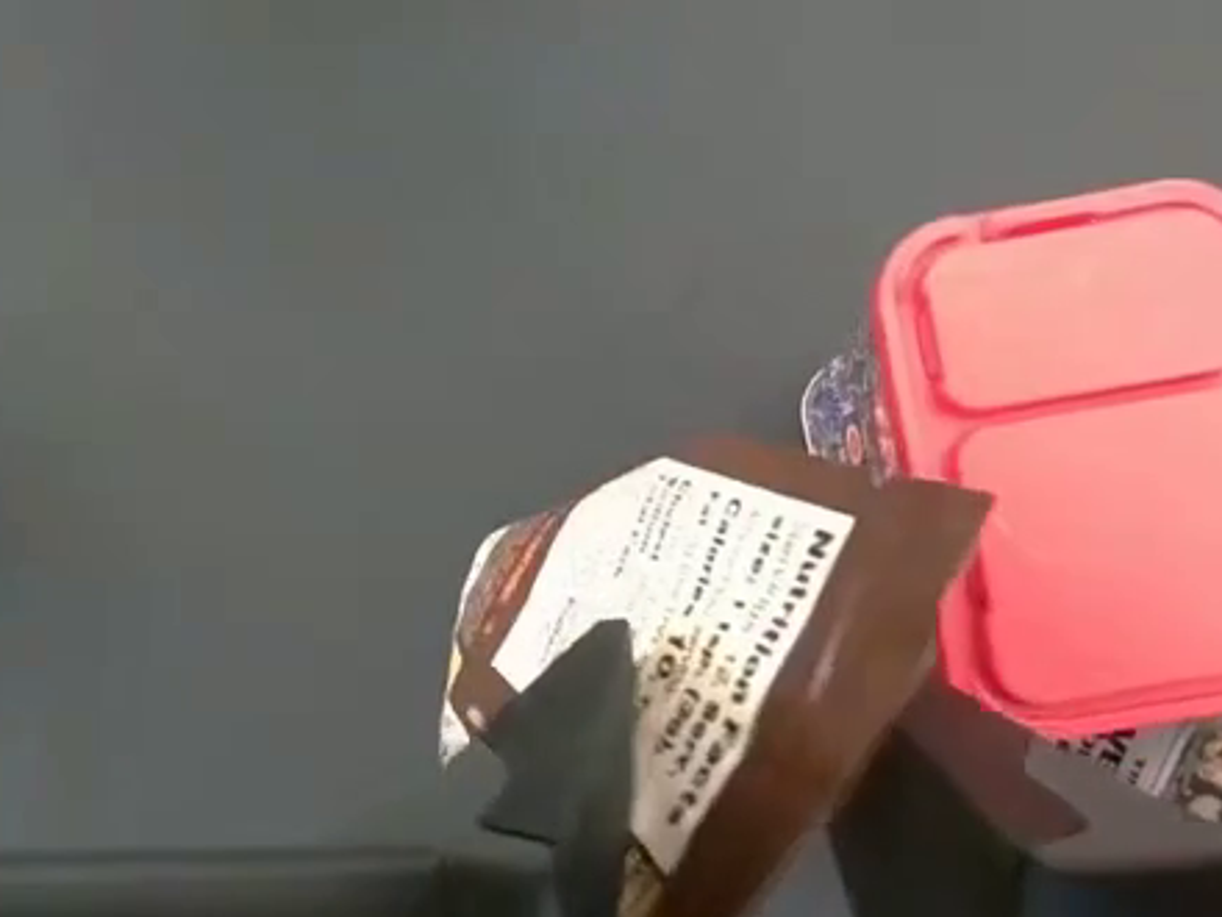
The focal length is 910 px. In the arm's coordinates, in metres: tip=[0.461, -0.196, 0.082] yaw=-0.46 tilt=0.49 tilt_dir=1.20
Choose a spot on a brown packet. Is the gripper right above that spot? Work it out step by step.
Brown packet: at (770, 565)
Where the gripper would land: (713, 656)
Gap right in the image ~ 0.005 m
Gap up in the image ~ 0.010 m
Image right, in the arm's axes = (cos(yaw), sin(yaw)) = (cos(-0.46), sin(-0.46)) = (0.896, -0.444)
Image up, in the arm's axes = (-sin(yaw), cos(yaw)) = (0.444, 0.896)
Move = gap right * image right + gap up * image up = 0.005 * (0.896, -0.444) + 0.010 * (0.444, 0.896) = (0.009, 0.007) m
Goal = tip + move = (0.461, -0.196) + (0.009, 0.007) = (0.470, -0.189) m
Length of the move = sqrt(0.009**2 + 0.007**2) = 0.011 m
Lined up (within 0.02 m)? 0.011 < 0.02, so yes
